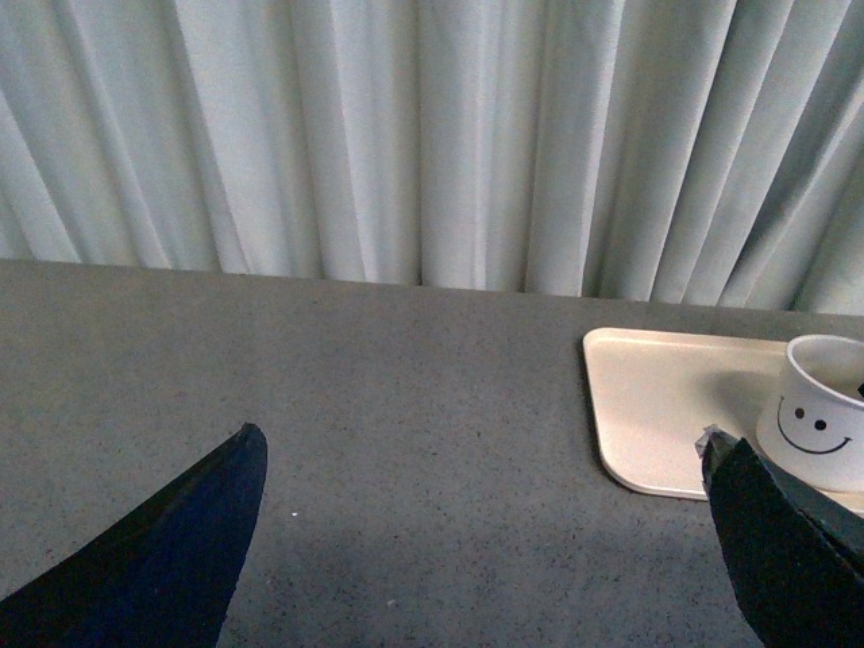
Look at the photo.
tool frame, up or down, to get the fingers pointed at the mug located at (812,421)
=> Down
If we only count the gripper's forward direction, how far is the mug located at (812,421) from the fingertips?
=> 220mm
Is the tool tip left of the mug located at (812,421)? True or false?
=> True
